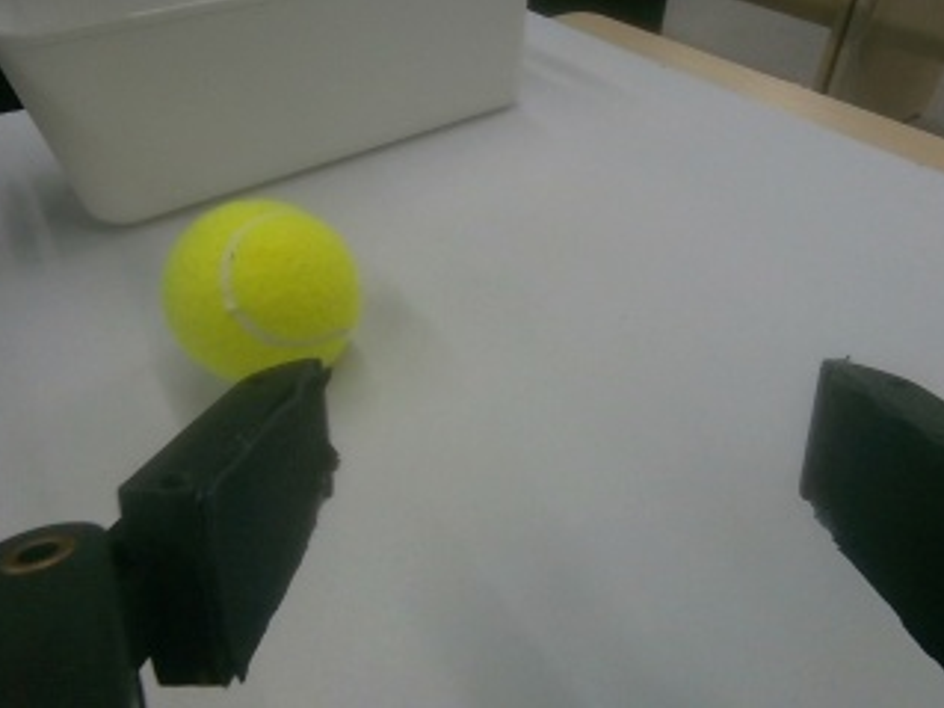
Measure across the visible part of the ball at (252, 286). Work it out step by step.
Real size ≈ 6.3 cm
Edges: (165, 303), (357, 268)
Size in the image = √((357 - 165)² + (303 - 268)²) = 195 px
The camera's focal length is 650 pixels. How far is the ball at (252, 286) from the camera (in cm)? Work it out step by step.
Distance = focal length × real size / size in the image = 650 × 6.3 / 195 = 21.0 cm
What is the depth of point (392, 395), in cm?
24.4
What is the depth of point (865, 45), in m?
1.543
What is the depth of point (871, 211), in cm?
33.3
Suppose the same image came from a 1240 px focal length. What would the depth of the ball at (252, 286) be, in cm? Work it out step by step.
Distance = focal length × real size / size in the image = 1240 × 6.3 / 195 = 40.1 cm
